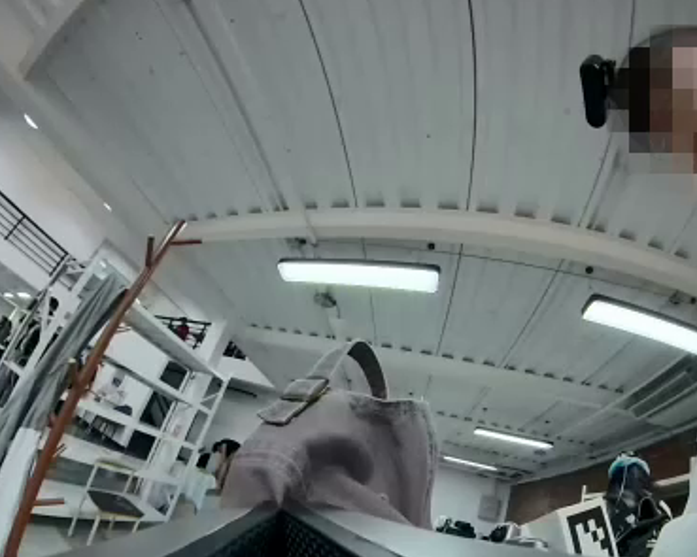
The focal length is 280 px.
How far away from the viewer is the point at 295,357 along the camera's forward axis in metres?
4.458

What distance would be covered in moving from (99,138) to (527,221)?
10.857ft

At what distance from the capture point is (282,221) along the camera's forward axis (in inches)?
86.94

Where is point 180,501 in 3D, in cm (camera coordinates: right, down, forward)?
(-188.4, 253.4, 223.6)

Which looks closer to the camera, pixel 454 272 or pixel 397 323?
pixel 454 272

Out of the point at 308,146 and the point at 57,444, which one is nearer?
the point at 57,444

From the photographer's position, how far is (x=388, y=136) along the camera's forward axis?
1.714m

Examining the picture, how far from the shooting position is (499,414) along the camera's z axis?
4.175 metres

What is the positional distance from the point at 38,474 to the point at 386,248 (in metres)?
2.403

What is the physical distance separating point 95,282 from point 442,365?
3635 mm

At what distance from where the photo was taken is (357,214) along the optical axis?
209.3cm

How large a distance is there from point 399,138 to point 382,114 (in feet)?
0.558

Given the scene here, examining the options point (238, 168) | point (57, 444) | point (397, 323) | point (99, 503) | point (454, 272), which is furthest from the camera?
point (397, 323)

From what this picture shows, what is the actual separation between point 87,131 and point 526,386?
5280mm

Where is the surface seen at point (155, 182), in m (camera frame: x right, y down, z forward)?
(-1.648, -0.966, 2.242)

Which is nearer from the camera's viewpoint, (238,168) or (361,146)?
(361,146)

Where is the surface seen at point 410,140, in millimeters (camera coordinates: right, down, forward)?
(372, -800, 1698)

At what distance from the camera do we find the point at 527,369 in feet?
10.092

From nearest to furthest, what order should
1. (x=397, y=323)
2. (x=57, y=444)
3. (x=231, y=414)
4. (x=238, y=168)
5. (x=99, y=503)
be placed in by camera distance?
(x=57, y=444)
(x=99, y=503)
(x=238, y=168)
(x=397, y=323)
(x=231, y=414)

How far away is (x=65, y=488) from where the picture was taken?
1208 millimetres

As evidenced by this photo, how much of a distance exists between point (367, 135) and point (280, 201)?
2.787 ft

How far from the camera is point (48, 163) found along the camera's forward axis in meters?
4.044

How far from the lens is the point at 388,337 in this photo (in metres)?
3.385
